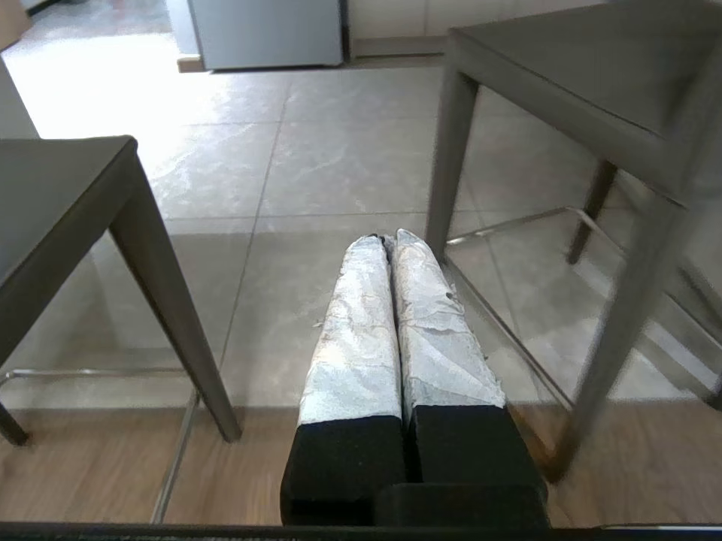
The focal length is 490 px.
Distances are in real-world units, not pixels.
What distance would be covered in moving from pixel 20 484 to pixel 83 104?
5.456ft

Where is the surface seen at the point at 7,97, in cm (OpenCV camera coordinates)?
(-78.7, -38.7, 105.0)

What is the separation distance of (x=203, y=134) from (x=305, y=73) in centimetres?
63.3

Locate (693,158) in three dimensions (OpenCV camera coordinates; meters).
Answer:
(0.278, -0.094, 0.417)

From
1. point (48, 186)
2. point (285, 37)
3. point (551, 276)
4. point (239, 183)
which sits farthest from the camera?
point (285, 37)

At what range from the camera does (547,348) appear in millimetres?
981

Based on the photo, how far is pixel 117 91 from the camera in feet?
6.70

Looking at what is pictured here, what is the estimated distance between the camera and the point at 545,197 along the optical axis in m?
1.38

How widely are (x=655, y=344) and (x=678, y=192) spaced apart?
0.66 m

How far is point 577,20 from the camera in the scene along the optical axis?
2.275 feet

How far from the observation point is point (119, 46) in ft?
8.16

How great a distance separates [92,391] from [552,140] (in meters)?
1.49

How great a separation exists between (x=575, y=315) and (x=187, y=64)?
1.95 metres

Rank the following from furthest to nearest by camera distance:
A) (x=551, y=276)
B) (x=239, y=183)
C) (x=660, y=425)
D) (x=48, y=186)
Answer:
(x=239, y=183) → (x=551, y=276) → (x=660, y=425) → (x=48, y=186)

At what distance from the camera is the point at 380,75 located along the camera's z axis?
2.08m

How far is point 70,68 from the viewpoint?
226.8 centimetres

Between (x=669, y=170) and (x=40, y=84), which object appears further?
(x=40, y=84)

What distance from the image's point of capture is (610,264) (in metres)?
1.16

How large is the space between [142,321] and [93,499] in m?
0.38

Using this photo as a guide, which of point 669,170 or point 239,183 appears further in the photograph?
point 239,183

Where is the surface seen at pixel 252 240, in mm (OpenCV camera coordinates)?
(-282, -77, 1257)

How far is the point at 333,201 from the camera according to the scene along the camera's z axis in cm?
138.2
